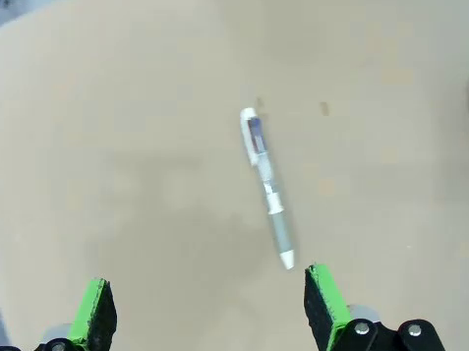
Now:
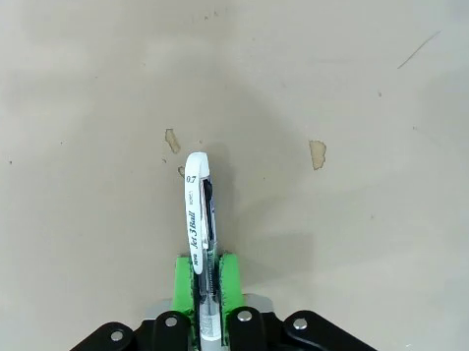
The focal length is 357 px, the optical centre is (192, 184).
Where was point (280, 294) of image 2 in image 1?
[315, 187]
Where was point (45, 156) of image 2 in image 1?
[198, 108]
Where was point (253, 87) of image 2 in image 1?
[291, 80]
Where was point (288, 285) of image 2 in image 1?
[318, 181]
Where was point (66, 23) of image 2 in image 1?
[213, 52]
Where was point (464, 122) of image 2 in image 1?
[397, 93]
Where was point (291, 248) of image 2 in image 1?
[317, 157]
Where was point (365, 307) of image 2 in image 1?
[366, 202]
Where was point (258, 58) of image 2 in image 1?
[292, 68]
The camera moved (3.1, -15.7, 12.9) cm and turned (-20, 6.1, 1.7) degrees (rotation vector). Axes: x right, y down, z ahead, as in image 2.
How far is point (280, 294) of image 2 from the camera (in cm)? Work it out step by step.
Match in image 1: (315, 187)
Lens distortion: too large to triangulate
Estimated depth ≈ 16.1 cm
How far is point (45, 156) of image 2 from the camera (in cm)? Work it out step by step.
Match in image 1: (198, 108)
Lens distortion: too large to triangulate
Estimated depth ≈ 13.9 cm
